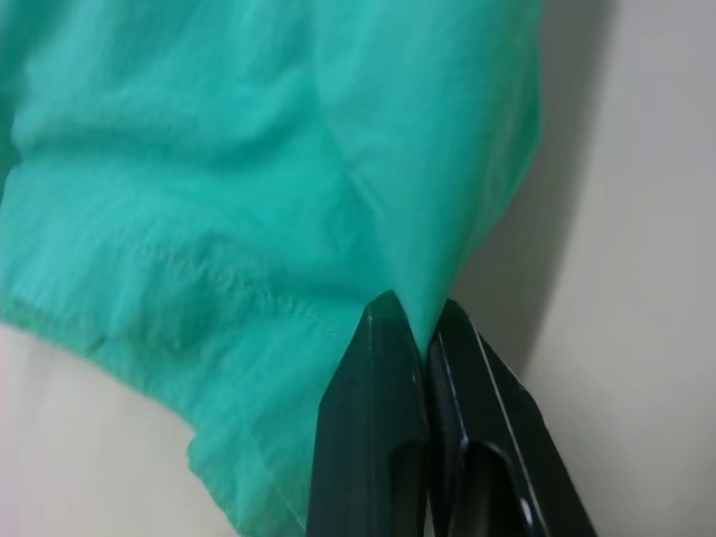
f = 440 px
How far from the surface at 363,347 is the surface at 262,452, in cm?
approx. 3.9 cm
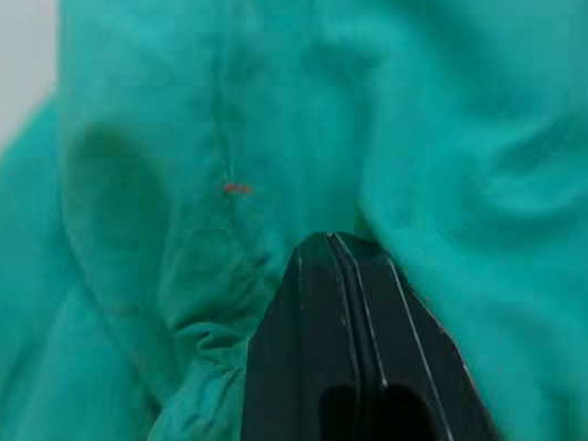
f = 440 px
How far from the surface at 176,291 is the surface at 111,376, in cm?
approx. 2.4 cm
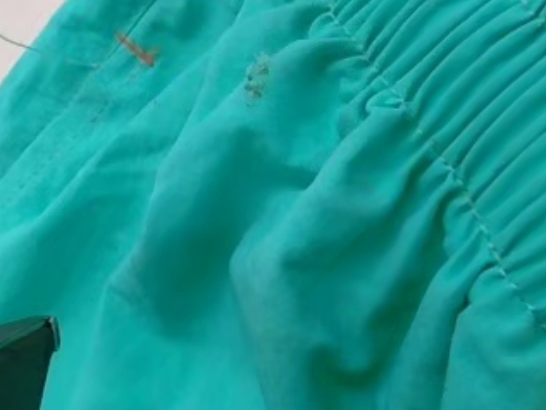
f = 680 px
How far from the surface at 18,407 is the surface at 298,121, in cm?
approx. 6.1 cm
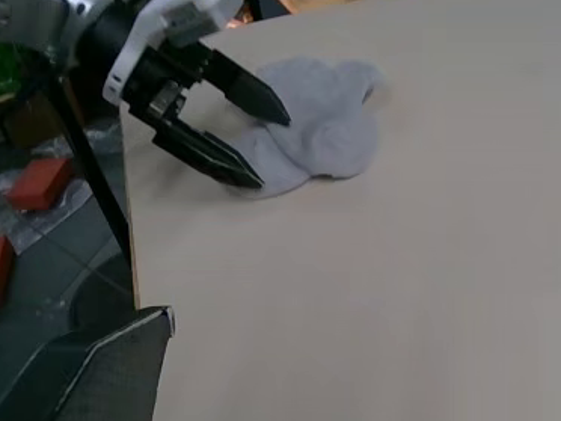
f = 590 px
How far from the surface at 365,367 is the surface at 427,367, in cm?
approx. 2.9 cm
